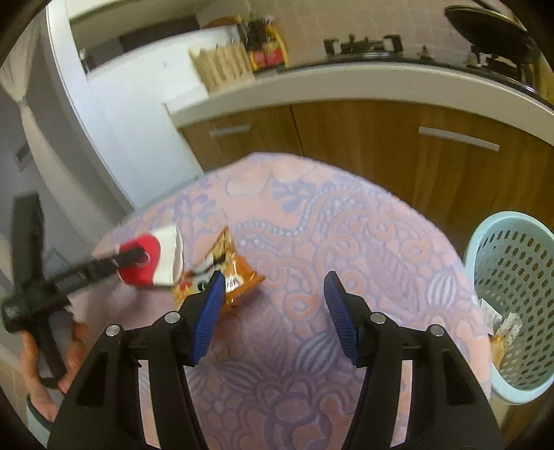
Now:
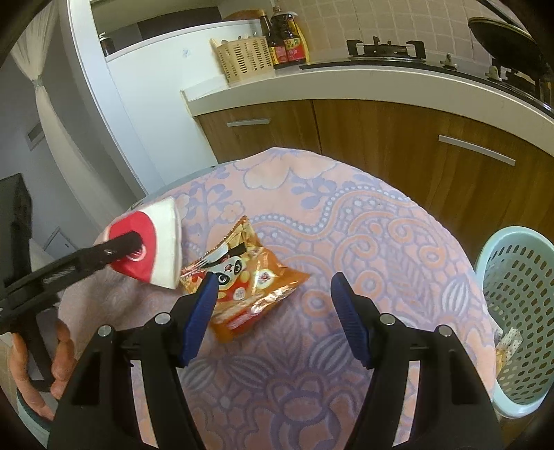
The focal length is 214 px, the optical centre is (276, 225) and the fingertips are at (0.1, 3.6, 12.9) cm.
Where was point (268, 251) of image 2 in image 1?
[239, 257]
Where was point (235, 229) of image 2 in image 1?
[219, 238]
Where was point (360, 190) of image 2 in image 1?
[339, 190]
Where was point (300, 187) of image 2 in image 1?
[280, 192]
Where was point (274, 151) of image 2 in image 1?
[254, 157]
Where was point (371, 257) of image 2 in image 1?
[351, 256]
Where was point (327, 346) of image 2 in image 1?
[313, 348]
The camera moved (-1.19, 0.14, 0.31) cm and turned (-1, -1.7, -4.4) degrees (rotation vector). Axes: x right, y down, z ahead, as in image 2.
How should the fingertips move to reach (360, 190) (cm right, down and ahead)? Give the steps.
In image 1: (339, 190)
Lens distortion: too large to triangulate
Estimated depth ≈ 20.6 cm
Right of the camera ≈ 8.7 cm
Down from the camera ≈ -3.6 cm
From the fingertips = (right, down, depth) − fingertips = (8.7, -3.6, 20.6) − (0.1, 3.6, 12.9) = (8.6, -7.2, 7.7) cm
Between the fingers? no
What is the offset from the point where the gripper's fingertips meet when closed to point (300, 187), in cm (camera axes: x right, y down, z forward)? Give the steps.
In image 1: (280, 192)
Lens distortion: small
Corrected for the turn = (280, 192) rotated by (1, 1.7, 4.4) degrees = (289, 189)
Shift in x = 289 − 300 = -11 px
Pixels from centre = 289 − 276 = 13 px
Depth = (focal length × move right − pixels from centre × move ahead) ÷ shift = (214 × (-1.19) − 13 × 0.31) ÷ (-11) = (-254.66 − 4.03) ÷ (-11) = -258.69 ÷ (-11) = 23.5 cm
Right of the camera = (x − centre x) × depth ÷ focal length = (300 − 276) × 23.5 ÷ 214 = 2.6 cm
Down from the camera = (y − centre y) × depth ÷ focal length = (187 − 225) × 23.5 ÷ 214 = -4.2 cm
From the fingertips = (right, down, depth) − fingertips = (2.6, -4.2, 23.5) − (0.1, 3.6, 12.9) = (2.5, -7.8, 10.6) cm
Between the fingers? no
